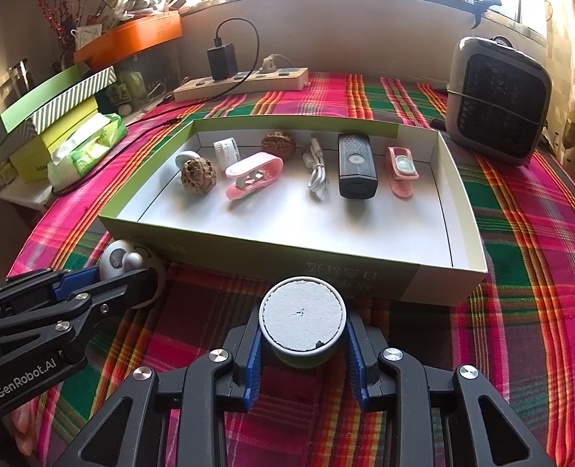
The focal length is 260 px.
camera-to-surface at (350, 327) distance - 9 cm.
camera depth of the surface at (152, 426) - 5 cm.
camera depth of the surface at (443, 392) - 6 cm.
